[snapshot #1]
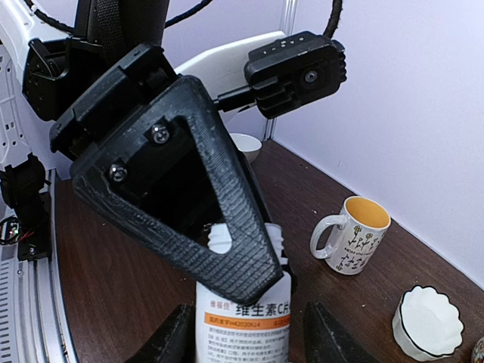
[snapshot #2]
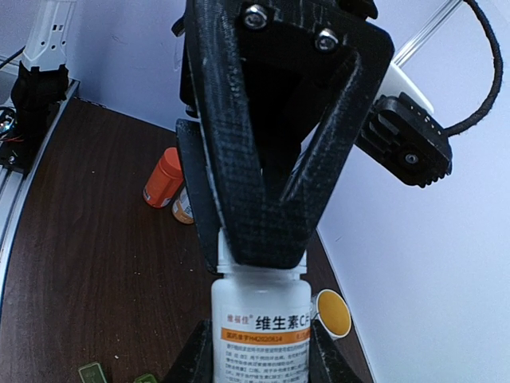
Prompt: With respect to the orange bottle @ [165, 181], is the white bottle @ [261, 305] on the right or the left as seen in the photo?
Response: right

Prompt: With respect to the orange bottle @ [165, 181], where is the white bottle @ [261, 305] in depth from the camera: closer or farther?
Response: closer

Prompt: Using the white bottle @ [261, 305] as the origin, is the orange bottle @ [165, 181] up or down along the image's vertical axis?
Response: up

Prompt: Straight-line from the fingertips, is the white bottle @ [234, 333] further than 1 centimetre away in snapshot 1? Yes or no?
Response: Yes

